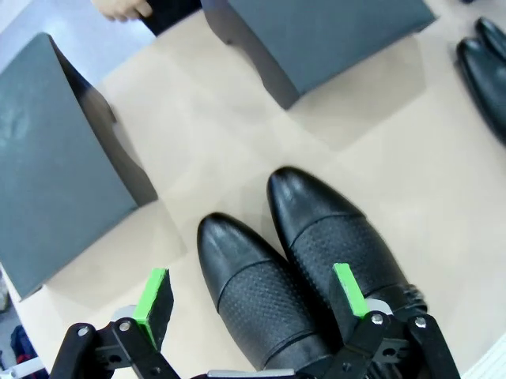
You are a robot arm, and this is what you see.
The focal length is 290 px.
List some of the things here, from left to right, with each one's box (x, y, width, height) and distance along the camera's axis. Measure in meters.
1. dark gray shoe box: [0, 34, 157, 264]; 0.236 m
2. black leather shoe: [198, 213, 132, 163]; 0.230 m
3. dark gray shoe box: [202, 0, 233, 109]; 0.235 m
4. black leather shoe: [268, 167, 158, 145]; 0.235 m

